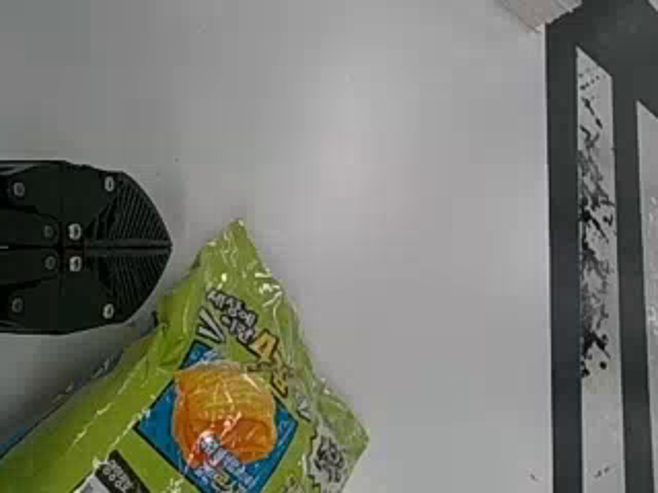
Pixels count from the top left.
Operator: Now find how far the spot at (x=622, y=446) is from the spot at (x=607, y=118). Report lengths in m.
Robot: 1.678 metres.
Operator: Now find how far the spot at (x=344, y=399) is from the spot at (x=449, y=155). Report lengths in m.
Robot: 0.215 metres.
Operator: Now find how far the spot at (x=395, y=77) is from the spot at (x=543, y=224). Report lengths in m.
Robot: 0.219 metres.
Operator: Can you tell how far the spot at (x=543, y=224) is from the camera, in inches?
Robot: 17.7 inches.
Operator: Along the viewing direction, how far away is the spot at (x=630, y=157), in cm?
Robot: 261.2 centimetres.
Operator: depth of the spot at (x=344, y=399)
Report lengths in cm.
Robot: 28.4 centimetres.
